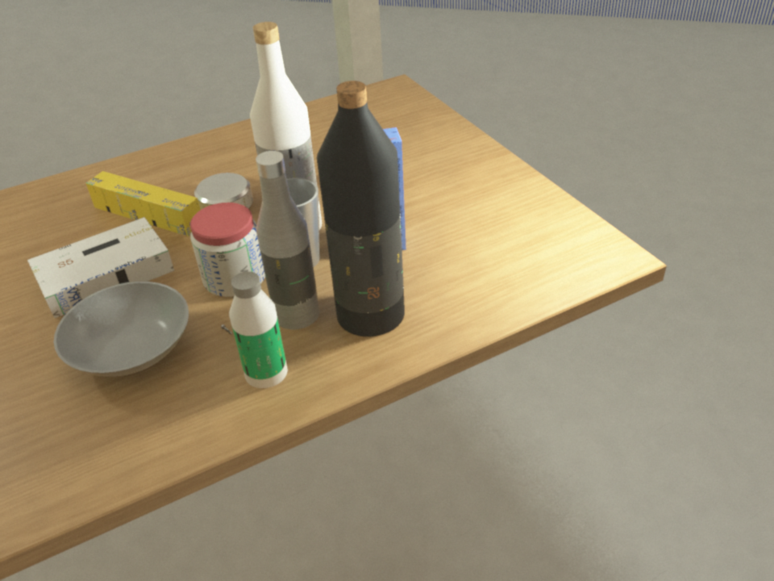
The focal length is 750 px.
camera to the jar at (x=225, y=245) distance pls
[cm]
94.5 cm

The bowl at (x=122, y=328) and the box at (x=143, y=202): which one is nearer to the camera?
the bowl

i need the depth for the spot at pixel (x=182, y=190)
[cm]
120.8 cm

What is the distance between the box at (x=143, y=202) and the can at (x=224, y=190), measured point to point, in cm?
11.8 cm

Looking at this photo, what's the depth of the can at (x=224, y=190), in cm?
113.5 cm

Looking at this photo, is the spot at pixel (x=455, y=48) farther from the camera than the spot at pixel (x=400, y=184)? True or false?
true

